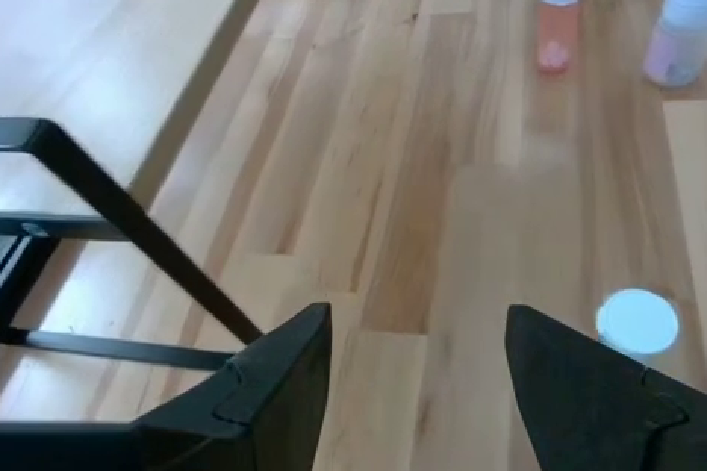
fingertips to the pink bottle located at column 553, row 35 under 200 mm? True or false?
False.
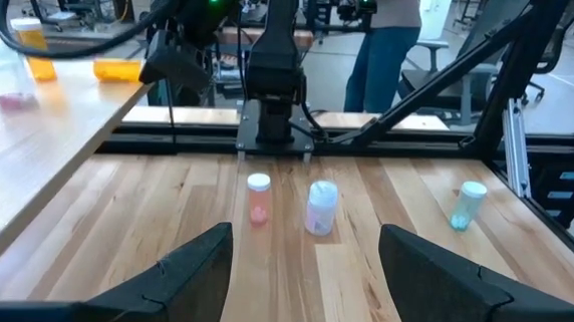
fingertips to the white cap located at column 474, row 189 under 800 mm? True or false?
True.
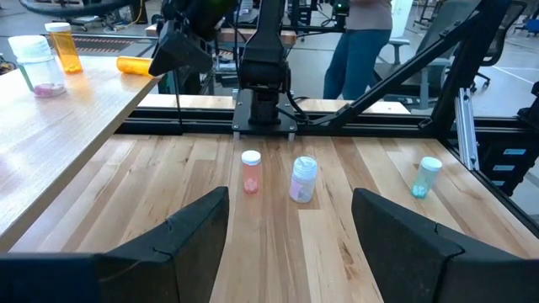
fingertips to the orange bottle located at column 59, row 29 under 1000 mm? True or false?
True.
